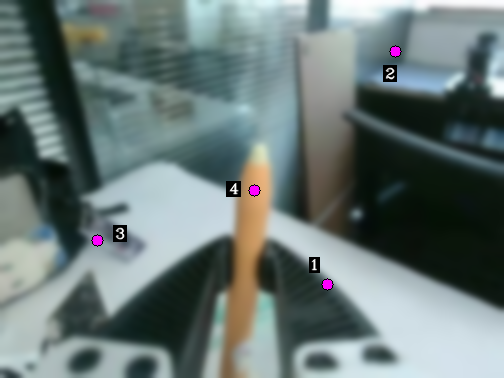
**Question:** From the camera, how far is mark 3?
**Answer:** 22.4 inches

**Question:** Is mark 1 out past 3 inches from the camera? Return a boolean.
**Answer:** true

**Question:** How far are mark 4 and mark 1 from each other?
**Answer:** 1.7 inches

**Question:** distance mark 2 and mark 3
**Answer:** 70.3 inches

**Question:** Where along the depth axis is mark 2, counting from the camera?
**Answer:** 72.7 inches

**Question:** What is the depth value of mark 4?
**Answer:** 5.1 inches

